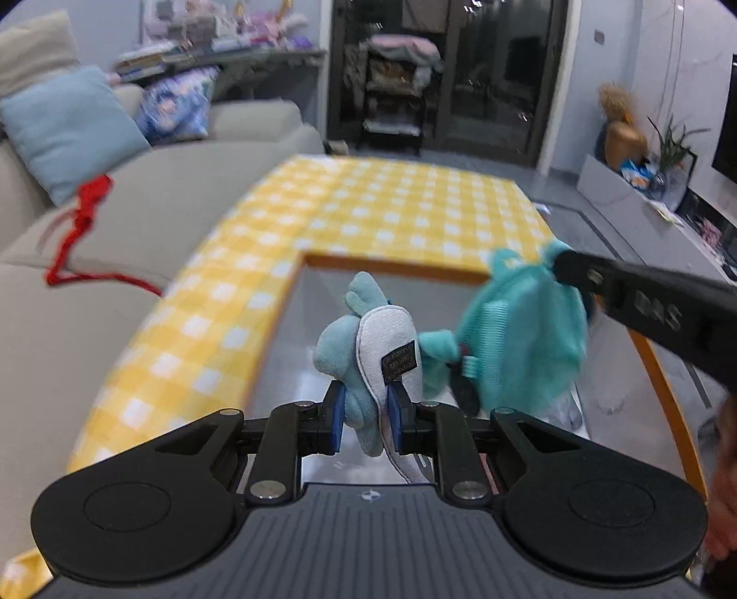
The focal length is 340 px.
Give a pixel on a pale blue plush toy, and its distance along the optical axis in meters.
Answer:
(368,349), 0.121 meters

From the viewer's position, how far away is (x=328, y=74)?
6.536 ft

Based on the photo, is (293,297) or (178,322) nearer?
(293,297)

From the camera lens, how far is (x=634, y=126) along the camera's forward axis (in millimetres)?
1527

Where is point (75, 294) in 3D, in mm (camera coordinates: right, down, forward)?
(-435, -19, 369)

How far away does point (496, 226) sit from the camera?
23.09 inches

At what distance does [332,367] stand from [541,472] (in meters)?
0.084

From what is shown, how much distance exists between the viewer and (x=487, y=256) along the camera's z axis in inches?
19.77

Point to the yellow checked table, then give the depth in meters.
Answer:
[414,207], 0.608 meters

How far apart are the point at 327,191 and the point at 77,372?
526 mm

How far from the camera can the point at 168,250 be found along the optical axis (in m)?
0.475

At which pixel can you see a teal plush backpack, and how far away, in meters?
(525, 341), 0.172 meters

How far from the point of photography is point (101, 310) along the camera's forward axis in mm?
365

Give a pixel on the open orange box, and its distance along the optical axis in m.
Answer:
(395,265), 0.271 m

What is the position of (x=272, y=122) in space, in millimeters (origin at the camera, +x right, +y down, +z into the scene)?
(-327, -624, 1009)

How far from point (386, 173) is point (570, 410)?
629mm

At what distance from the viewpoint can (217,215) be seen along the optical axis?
0.561 m

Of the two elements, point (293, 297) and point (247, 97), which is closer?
point (293, 297)

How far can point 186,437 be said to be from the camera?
3.13 inches

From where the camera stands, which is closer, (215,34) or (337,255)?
(337,255)

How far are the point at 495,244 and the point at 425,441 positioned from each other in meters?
0.501
